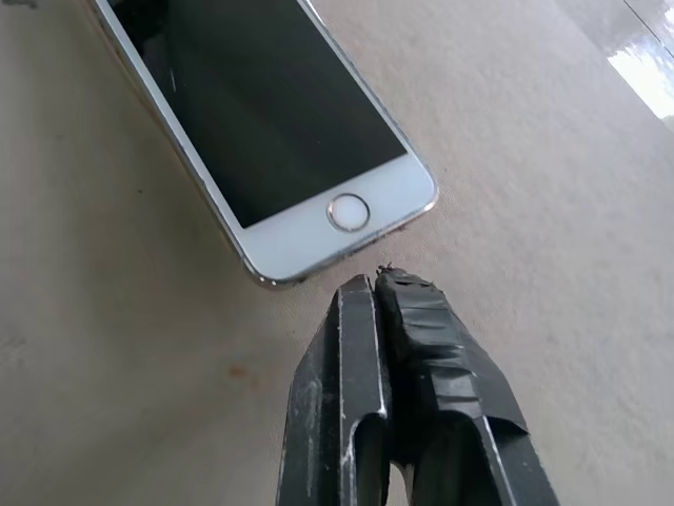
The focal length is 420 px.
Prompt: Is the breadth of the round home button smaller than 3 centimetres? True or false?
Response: True

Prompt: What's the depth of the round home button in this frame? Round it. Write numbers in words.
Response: Eleven centimetres

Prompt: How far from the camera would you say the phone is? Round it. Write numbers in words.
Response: Eleven centimetres

